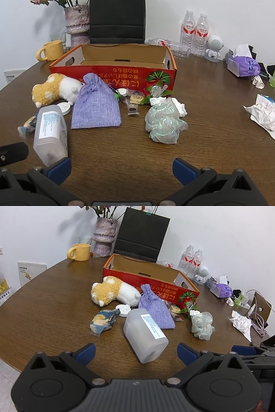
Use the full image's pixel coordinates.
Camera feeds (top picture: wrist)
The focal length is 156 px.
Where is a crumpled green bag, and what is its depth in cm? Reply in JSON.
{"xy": [164, 124], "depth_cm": 23.8}
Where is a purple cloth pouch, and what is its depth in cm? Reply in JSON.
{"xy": [96, 105], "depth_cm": 30.1}
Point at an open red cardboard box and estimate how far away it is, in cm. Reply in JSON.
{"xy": [103, 76], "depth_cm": 36.8}
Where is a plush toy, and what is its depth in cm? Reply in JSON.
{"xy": [55, 92], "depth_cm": 34.1}
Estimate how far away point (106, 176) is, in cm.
21.9
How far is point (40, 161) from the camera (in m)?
0.235
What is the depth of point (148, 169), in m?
0.226
